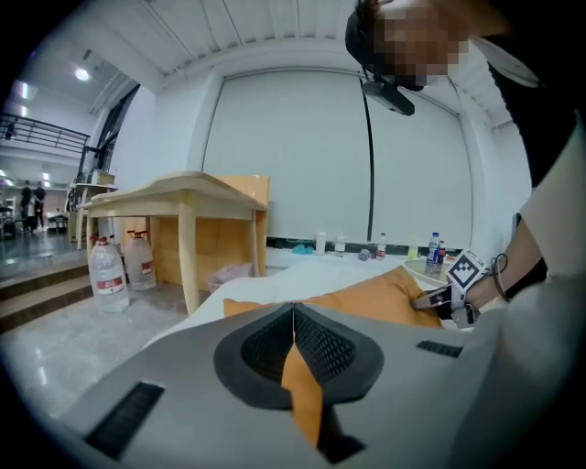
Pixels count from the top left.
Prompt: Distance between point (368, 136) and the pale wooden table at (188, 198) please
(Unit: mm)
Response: 1588 millimetres.

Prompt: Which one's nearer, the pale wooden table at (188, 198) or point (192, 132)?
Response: The pale wooden table at (188, 198).

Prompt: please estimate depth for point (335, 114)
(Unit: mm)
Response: 1114 millimetres.

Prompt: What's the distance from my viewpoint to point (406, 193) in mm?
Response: 1114 millimetres.

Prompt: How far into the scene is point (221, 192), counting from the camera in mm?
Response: 394 millimetres.

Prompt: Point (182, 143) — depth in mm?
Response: 1057 millimetres.

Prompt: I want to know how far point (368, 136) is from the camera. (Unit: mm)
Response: 1105 millimetres.

